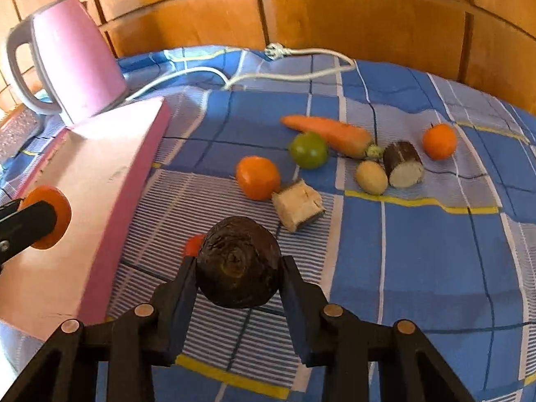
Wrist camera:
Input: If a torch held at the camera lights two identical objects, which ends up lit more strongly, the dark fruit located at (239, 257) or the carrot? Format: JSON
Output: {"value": "the dark fruit"}
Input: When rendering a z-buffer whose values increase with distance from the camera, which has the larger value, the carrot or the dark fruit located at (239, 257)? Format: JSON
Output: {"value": "the carrot"}
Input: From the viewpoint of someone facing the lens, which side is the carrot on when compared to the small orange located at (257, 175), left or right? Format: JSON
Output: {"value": "left"}
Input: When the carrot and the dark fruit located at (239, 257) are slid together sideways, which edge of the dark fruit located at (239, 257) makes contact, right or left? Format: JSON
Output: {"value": "right"}
